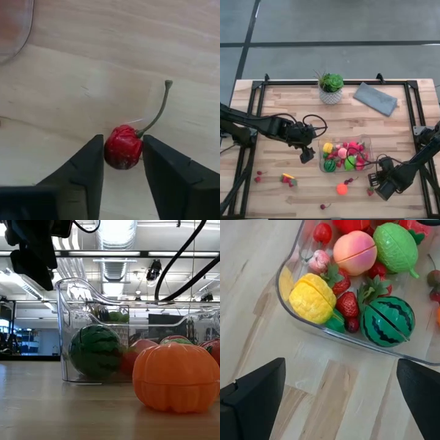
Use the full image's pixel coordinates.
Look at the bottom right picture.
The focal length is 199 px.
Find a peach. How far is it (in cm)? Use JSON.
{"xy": [354, 252], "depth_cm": 22.9}
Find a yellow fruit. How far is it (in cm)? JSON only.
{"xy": [310, 298], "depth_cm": 21.3}
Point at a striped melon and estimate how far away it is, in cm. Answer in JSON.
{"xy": [388, 321], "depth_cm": 21.9}
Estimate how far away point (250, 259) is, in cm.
24.9
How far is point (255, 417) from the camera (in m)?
0.070
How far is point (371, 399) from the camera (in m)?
0.261
